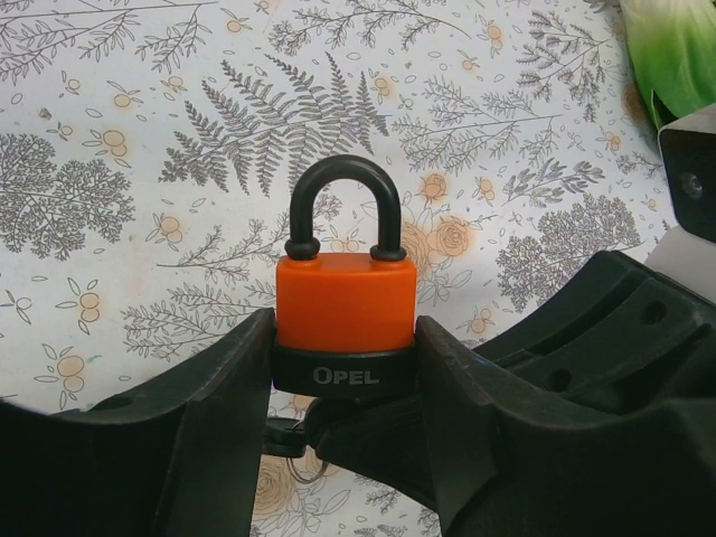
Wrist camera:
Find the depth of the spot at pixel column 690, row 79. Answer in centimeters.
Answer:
35.3 centimeters
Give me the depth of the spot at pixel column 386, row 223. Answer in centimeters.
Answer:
13.1 centimeters
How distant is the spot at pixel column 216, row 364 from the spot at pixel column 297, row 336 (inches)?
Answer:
1.4 inches
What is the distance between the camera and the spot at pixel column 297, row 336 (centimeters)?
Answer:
13.2 centimeters
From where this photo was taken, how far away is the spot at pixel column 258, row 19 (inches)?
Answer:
11.5 inches
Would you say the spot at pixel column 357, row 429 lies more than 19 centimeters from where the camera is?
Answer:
No
